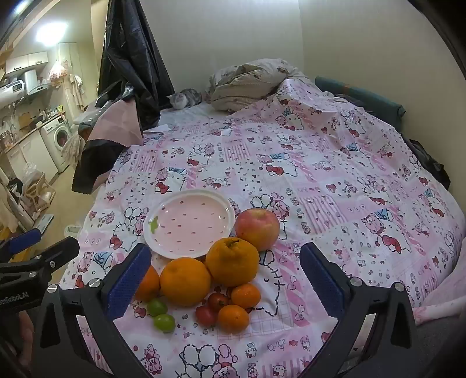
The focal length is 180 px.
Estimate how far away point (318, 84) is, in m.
1.129
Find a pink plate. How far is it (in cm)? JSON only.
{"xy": [193, 218], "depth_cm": 40.8}
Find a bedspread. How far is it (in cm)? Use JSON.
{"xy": [342, 183], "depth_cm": 41.8}
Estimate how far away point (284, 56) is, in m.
1.315
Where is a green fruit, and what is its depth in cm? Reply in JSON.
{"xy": [164, 322], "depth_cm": 20.3}
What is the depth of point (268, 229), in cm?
29.5
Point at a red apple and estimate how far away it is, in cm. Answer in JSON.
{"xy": [258, 226], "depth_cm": 29.7}
